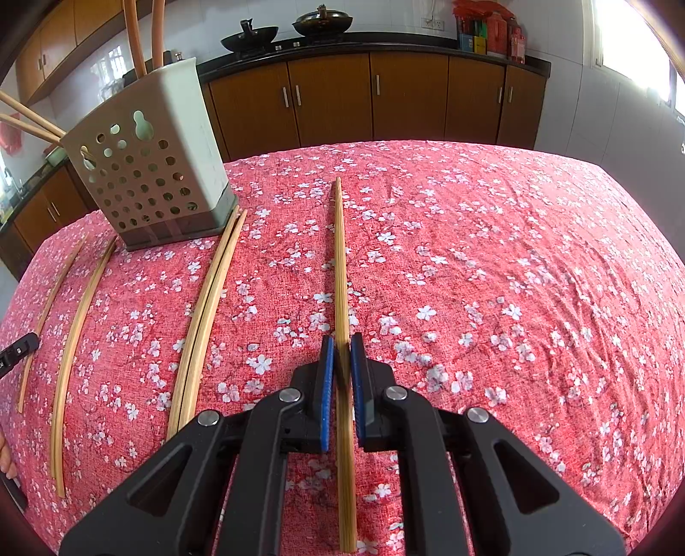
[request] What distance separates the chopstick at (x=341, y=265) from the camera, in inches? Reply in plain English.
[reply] In camera coordinates, the chopstick at (x=341, y=265) has a depth of 6.3 in.
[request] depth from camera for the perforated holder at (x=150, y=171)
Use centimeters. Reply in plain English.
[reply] In this image, the depth of the perforated holder at (x=150, y=171) is roughly 14.5 cm.
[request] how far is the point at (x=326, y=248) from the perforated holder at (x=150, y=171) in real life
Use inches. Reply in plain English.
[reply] The point at (x=326, y=248) lies at a distance from the perforated holder at (x=150, y=171) of about 5.8 in.
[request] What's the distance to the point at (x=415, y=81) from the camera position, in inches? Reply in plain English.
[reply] The range from the camera to the point at (x=415, y=81) is 38.8 in.
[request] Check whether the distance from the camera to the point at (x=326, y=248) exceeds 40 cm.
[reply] no
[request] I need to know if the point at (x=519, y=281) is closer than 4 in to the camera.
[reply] no
